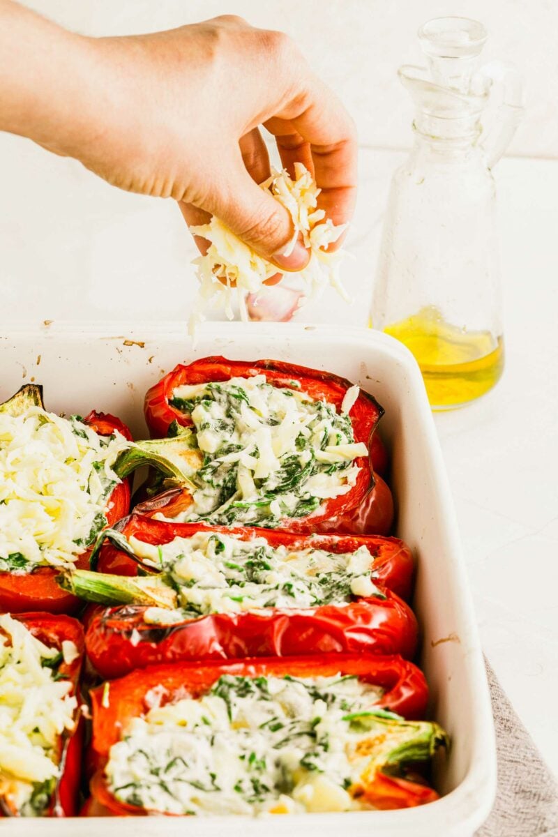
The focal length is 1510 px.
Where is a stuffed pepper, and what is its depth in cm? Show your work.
Location: (262, 739)
Endpoints: (93, 744), (443, 732)
Apparent span = √((443 − 93)² + (744 − 732)²) = 350 px
Real span ≈ 12.0 cm
Distance from the camera = focal length × real span / apparent span = 1510 × 12.0 / 350 = 51.8 cm
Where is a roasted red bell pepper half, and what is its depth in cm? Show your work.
Location: (369, 722)
Endpoints: (93, 715), (441, 729)
Apparent span = √((441 − 93)² + (729 − 715)²) = 348 px
Real span ≈ 12.2 cm
Distance from the camera = focal length × real span / apparent span = 1510 × 12.2 / 348 = 52.9 cm
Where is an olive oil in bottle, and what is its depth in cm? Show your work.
Location: (448, 215)
Endpoints: (437, 406), (457, 17)
Apparent span = √((457 − 437)² + (406 − 17)²) = 390 px
Real span ≈ 19.1 cm
Distance from the camera = focal length × real span / apparent span = 1510 × 19.1 / 390 = 74.0 cm
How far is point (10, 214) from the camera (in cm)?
93.7
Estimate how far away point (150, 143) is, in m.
0.561
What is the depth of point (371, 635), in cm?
56.0
